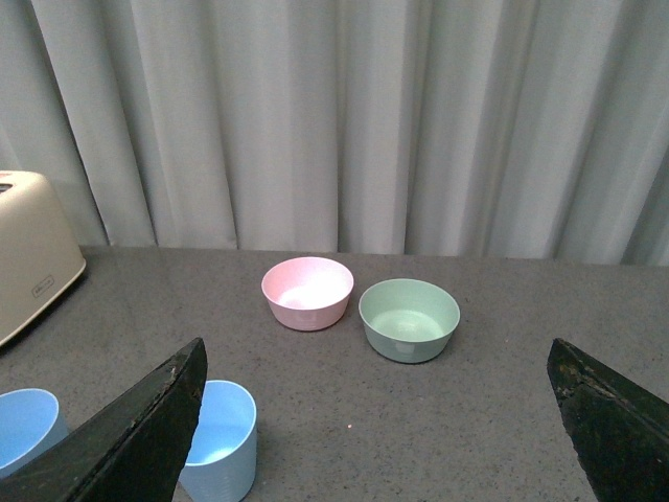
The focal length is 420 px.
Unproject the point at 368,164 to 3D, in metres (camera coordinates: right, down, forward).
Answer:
(0.051, -0.139, 0.632)

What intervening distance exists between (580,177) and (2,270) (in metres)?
0.808

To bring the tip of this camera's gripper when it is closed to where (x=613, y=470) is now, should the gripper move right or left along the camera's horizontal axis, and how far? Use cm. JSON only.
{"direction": "right", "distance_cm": 4.6}

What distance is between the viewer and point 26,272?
522mm

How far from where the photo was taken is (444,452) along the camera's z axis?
381 millimetres

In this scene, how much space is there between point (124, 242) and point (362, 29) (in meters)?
0.517

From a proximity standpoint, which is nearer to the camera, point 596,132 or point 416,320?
point 416,320

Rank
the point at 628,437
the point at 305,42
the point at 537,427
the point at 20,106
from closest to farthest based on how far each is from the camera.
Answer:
the point at 628,437
the point at 537,427
the point at 305,42
the point at 20,106

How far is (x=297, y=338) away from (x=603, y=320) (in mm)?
402

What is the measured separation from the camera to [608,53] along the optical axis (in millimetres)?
533

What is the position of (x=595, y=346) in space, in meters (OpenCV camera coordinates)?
(0.316, 0.110, 0.501)

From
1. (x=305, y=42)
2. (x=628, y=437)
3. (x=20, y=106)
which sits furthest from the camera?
(x=20, y=106)

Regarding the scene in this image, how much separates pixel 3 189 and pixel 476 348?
2.032ft

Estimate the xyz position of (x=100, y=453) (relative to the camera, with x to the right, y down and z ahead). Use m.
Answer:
(-0.036, 0.031, 0.064)

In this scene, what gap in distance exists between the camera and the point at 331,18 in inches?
20.92

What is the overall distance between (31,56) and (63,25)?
80mm

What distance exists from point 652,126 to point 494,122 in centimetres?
21.3

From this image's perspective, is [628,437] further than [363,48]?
No

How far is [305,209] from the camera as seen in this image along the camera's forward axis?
65.9 cm

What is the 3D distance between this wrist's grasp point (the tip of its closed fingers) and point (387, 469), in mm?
317

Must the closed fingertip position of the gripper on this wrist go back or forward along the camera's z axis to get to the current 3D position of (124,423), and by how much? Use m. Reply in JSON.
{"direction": "back", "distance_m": 0.030}

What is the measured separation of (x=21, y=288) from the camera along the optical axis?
515 mm

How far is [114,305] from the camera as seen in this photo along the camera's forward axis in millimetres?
580

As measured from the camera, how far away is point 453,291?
0.604 metres

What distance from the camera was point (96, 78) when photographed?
0.564 m

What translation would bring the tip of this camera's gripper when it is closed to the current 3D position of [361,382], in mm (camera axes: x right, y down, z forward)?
(21, 116, 355)

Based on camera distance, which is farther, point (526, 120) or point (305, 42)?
point (526, 120)
